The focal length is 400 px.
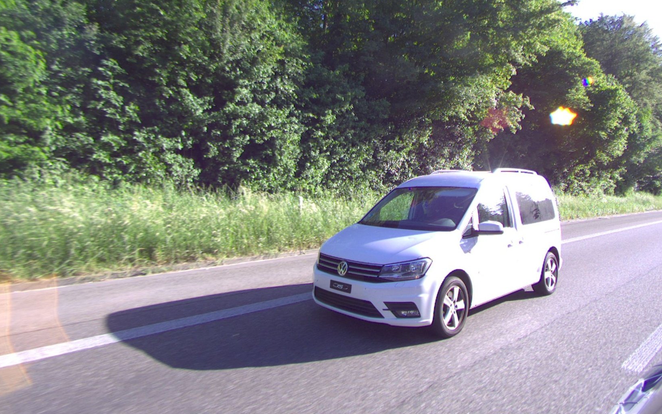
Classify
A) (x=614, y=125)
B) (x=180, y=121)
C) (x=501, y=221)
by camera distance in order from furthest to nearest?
(x=614, y=125), (x=180, y=121), (x=501, y=221)

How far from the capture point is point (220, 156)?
41.2ft

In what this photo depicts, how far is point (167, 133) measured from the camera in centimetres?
1117

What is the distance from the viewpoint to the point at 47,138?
9252mm

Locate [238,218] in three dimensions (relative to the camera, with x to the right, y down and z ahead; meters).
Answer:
(-2.11, 0.26, 9.15)

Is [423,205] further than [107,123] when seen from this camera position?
No

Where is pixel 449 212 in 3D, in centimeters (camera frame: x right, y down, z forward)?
(179, 8, 615)

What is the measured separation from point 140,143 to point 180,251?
175 inches

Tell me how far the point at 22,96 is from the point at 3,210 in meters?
3.97

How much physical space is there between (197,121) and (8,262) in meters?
6.29

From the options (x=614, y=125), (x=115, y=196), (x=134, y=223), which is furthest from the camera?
(x=614, y=125)

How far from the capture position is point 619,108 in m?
26.8

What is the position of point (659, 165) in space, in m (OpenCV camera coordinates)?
(38.98, -4.73, 48.48)

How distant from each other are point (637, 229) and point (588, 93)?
1209cm

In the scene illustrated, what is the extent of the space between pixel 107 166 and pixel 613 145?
1232 inches

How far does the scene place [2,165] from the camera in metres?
9.18

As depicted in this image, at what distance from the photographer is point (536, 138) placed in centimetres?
2702

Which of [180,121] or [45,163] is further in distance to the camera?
[180,121]

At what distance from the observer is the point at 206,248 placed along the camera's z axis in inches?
319

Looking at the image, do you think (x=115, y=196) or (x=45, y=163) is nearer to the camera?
(x=45, y=163)

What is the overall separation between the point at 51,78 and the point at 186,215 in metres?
4.89

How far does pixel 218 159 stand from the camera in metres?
12.7

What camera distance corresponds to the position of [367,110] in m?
16.4
